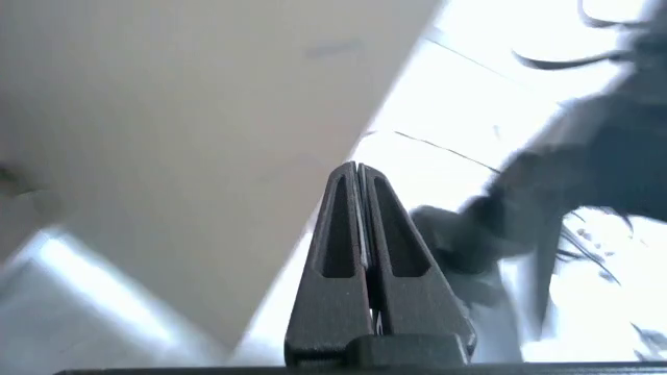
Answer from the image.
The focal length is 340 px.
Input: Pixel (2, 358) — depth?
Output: around 521 mm
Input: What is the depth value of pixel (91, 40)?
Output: around 333 mm
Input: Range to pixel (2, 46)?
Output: around 346 mm
